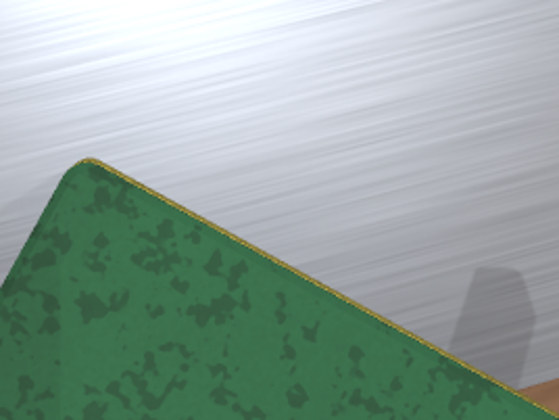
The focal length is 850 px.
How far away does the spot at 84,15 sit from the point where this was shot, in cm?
12.0cm.
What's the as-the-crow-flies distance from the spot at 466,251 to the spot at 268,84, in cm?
4.0cm.
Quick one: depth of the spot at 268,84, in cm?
12.7cm.
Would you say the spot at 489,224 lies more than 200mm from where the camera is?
No.
